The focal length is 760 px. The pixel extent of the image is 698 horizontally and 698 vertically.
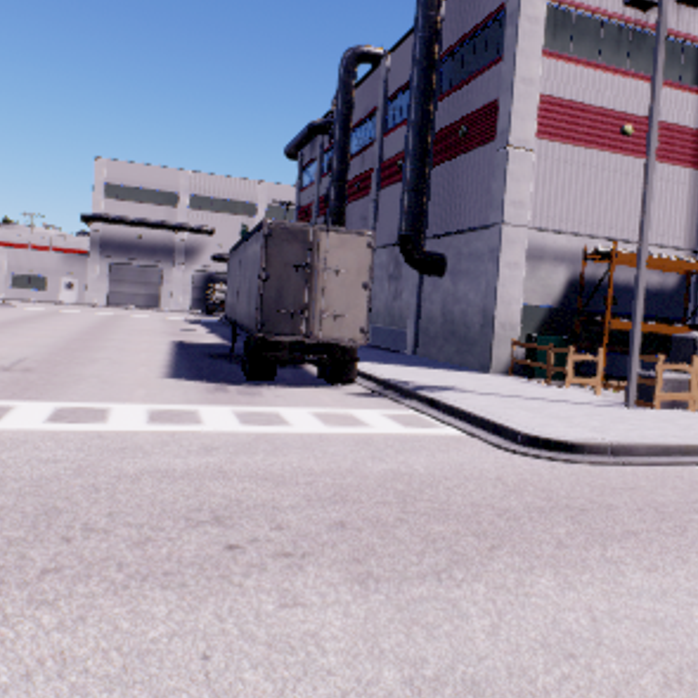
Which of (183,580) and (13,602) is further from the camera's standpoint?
(183,580)

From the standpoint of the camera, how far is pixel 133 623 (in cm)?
519

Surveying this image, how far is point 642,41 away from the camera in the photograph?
24991mm

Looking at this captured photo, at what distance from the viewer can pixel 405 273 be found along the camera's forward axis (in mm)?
34225

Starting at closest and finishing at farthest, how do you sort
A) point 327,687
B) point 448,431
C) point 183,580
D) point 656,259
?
point 327,687, point 183,580, point 448,431, point 656,259

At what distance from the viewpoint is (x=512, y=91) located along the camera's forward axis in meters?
23.7

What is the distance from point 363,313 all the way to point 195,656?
1481 centimetres

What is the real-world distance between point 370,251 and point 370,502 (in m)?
11.5

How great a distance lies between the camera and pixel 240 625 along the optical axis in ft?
16.9

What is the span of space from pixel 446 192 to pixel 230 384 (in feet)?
47.0

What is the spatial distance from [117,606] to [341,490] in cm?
369

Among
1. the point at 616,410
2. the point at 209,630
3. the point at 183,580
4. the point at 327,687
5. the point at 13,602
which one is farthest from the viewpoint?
the point at 616,410

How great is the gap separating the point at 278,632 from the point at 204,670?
0.61m

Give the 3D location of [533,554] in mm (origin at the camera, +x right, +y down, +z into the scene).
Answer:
(1684, 1848, 6676)

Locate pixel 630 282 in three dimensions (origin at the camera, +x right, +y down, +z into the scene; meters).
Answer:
(10.02, -2.39, 25.42)

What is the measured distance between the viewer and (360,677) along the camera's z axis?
4.43m

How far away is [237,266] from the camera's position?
89.0 ft

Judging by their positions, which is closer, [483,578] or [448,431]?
[483,578]

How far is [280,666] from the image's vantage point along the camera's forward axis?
459 centimetres

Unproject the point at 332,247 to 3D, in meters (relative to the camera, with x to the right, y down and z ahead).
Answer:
(-0.27, -2.53, 18.99)

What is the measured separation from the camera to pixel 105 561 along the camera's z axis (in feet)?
20.8

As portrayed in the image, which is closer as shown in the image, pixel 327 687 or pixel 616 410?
pixel 327 687

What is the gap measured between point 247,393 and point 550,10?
16487 mm
